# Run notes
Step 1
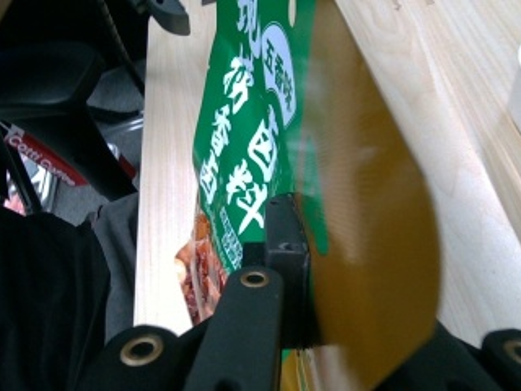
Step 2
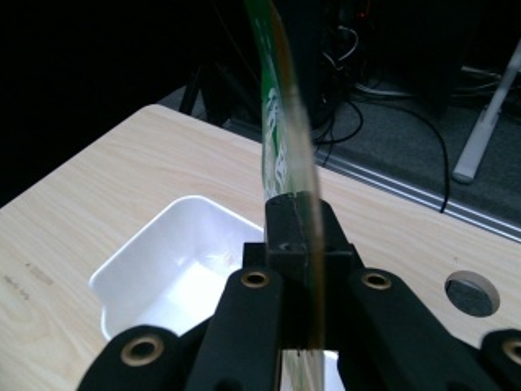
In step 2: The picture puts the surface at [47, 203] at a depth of 478 millimeters.
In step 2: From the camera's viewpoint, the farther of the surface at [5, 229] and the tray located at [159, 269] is the surface at [5, 229].
